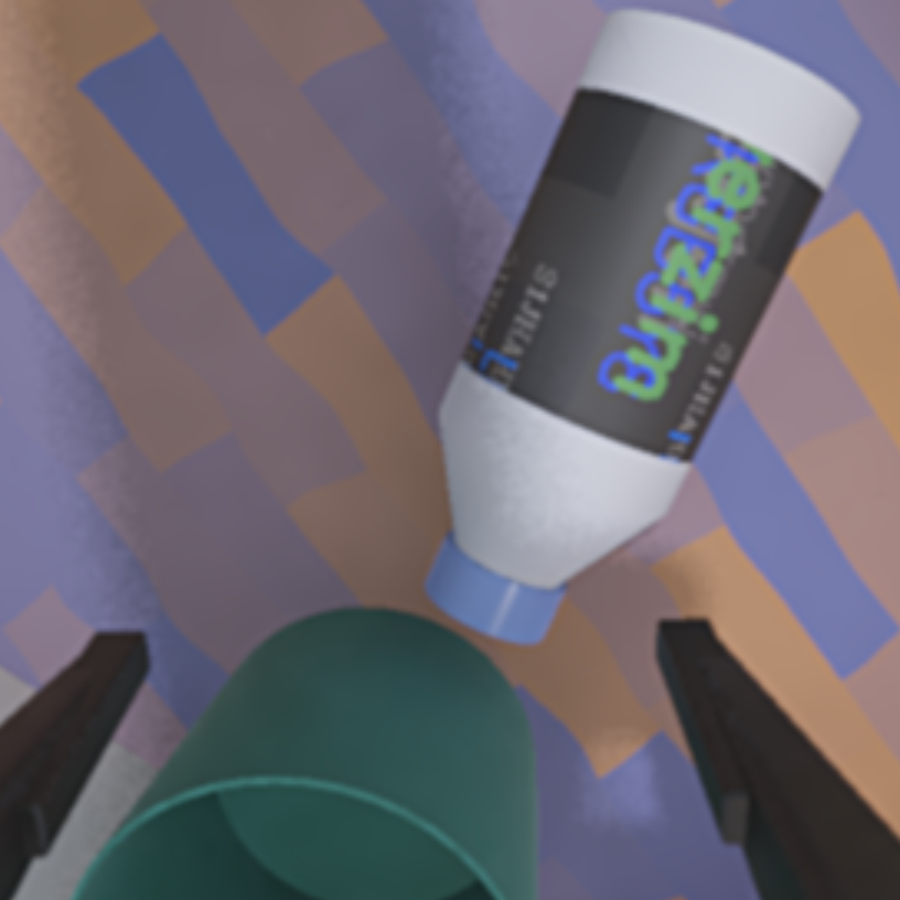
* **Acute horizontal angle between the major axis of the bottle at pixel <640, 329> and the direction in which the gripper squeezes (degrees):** 65 degrees
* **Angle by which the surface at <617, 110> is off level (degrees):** 42 degrees
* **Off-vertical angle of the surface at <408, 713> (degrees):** 0 degrees
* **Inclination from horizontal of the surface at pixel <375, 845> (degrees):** 0 degrees
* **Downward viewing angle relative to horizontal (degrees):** 79 degrees
